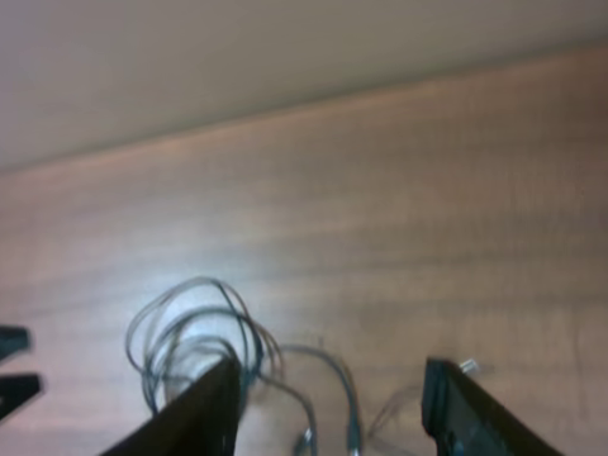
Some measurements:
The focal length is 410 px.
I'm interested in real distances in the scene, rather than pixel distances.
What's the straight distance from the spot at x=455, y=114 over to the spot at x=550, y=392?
About 30.3 centimeters
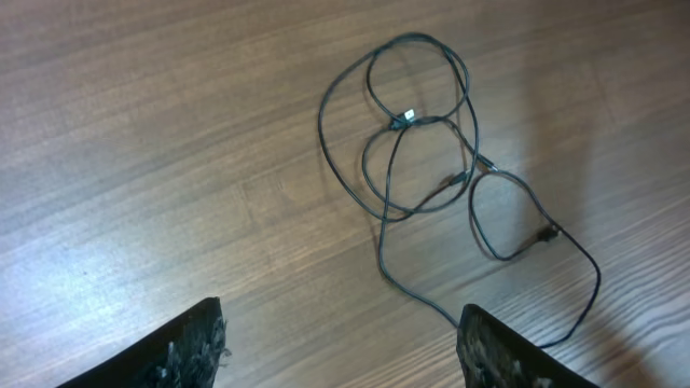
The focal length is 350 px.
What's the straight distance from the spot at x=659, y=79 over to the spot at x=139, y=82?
About 66.4 centimeters
